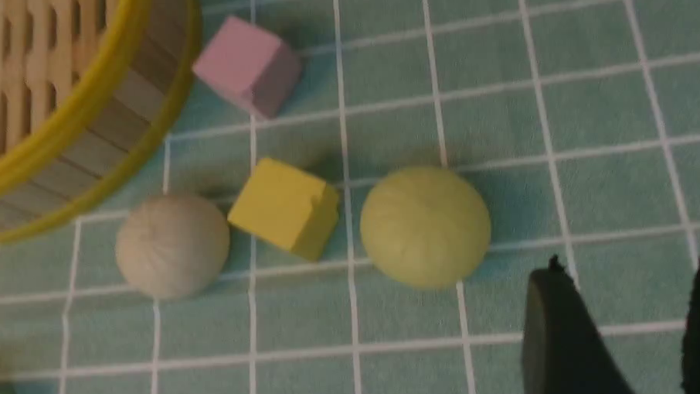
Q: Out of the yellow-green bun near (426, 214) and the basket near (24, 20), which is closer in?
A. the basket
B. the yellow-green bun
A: B. the yellow-green bun
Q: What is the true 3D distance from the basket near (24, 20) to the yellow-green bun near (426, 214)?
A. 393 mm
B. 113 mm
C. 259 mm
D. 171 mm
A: C. 259 mm
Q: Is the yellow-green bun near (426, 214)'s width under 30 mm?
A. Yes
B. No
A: B. No
